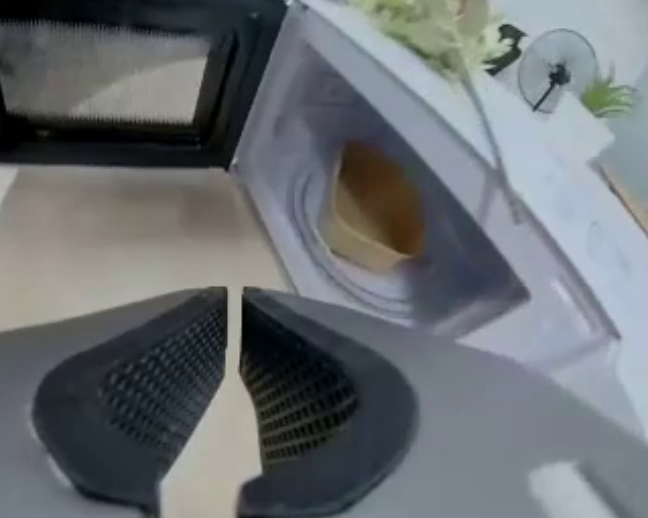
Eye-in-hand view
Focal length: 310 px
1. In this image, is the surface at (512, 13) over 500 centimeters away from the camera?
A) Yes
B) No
B
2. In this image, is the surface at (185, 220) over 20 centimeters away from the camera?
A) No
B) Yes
B
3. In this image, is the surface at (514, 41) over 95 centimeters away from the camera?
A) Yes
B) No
A
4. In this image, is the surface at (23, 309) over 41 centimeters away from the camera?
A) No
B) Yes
A
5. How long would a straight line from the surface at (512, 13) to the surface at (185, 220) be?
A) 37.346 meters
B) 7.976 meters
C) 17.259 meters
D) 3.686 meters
D
